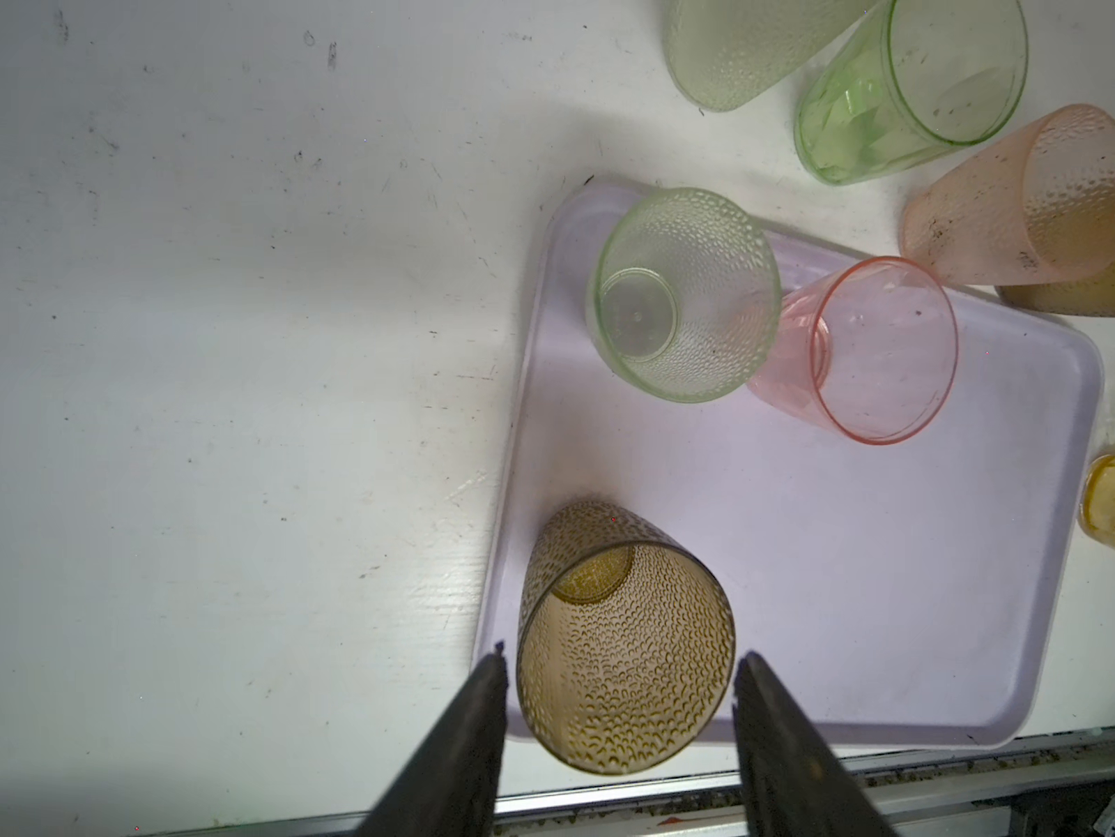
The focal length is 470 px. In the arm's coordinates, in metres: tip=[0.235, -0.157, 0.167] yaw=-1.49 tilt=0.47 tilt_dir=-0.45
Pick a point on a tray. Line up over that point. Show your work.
Tray: pixel (883, 559)
Spot straight below the gripper: (566, 559)
Error right in the picture: about 0.215 m
Error up in the picture: about -0.053 m
Picture right, in the arm's axes = (cos(yaw), sin(yaw)) = (cos(-1.49), sin(-1.49)) = (0.081, -0.997)
Picture up, in the arm's axes = (-sin(yaw), cos(yaw)) = (0.997, 0.081)
Move = error right * picture right + error up * picture up = 0.215 * (0.081, -0.997) + (-0.053) * (0.997, 0.081) = (-0.035, -0.219) m
Target = tip + move = (0.235, -0.157) + (-0.035, -0.219) = (0.200, -0.376) m
Length of the move = sqrt((-0.035)^2 + (-0.219)^2) = 0.222 m
Lined up before the move (within 0.02 m)? 0.222 >= 0.02, so no
